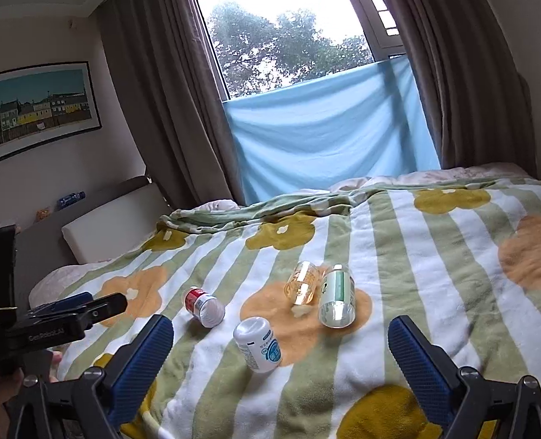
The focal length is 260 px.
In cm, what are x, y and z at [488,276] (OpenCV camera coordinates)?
(40.1, 9.4, 34.2)

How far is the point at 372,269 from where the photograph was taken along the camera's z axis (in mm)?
529

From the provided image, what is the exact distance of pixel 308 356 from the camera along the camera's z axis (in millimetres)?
362

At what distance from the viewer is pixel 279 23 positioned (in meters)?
1.153

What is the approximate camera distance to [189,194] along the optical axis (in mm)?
1490

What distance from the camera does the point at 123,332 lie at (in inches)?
21.87

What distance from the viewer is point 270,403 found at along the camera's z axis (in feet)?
0.953

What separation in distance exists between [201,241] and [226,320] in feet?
1.772

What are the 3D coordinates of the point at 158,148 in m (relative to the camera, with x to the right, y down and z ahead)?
(-0.658, -0.431, 1.398)

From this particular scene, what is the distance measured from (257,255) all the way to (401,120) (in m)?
1.014

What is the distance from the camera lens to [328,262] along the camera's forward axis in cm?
63.0

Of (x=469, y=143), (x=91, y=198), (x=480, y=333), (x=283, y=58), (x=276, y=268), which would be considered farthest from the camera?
(x=283, y=58)

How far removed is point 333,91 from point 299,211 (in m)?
0.732

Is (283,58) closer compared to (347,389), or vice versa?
(347,389)

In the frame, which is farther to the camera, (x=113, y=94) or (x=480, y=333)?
(x=113, y=94)

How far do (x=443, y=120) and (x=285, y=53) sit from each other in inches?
34.80

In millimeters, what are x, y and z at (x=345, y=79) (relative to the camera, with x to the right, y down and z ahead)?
(377, -739, 1166)

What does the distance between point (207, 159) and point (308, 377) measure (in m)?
1.190

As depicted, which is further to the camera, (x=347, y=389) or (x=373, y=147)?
(x=373, y=147)

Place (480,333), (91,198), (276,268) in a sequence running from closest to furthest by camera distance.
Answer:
(480,333)
(276,268)
(91,198)

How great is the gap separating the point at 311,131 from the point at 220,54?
0.739 m

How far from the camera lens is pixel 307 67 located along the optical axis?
122.4 centimetres

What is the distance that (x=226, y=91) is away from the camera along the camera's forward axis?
1390 millimetres
